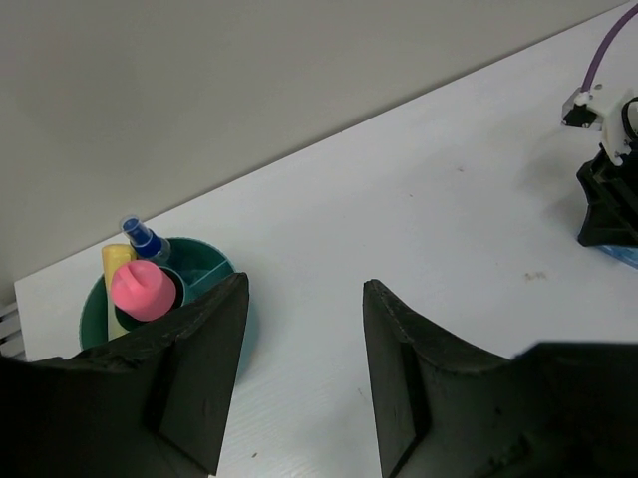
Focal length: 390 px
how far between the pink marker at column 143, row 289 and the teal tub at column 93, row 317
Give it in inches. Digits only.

4.0

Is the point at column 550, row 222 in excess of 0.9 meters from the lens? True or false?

False

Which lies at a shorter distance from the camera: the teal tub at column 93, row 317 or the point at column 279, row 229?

teal tub at column 93, row 317

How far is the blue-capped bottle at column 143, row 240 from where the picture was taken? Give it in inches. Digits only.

13.1

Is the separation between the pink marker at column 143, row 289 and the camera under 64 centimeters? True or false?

True

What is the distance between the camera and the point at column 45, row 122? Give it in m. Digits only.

0.354

